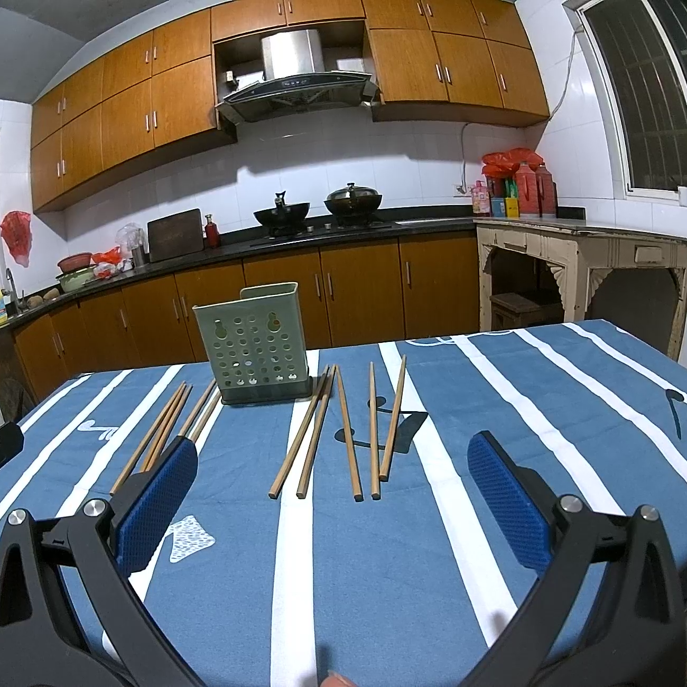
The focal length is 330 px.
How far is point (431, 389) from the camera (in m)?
0.410
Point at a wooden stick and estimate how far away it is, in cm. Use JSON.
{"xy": [400, 387], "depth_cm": 42.2}
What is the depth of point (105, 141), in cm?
138.5
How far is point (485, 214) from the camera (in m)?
1.838
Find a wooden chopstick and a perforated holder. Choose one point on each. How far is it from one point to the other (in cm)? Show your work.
Wooden chopstick: pixel (329, 380), depth ≈ 46.2 cm
Perforated holder: pixel (253, 337), depth ≈ 39.7 cm
Difference across the image ≈ 11.1 cm
Depth difference = 46.2 − 39.7 = 6.5 cm
Straight-line distance = √(difference across the image² + depth difference²) = √(11.1² + 6.5²) = 12.9 cm
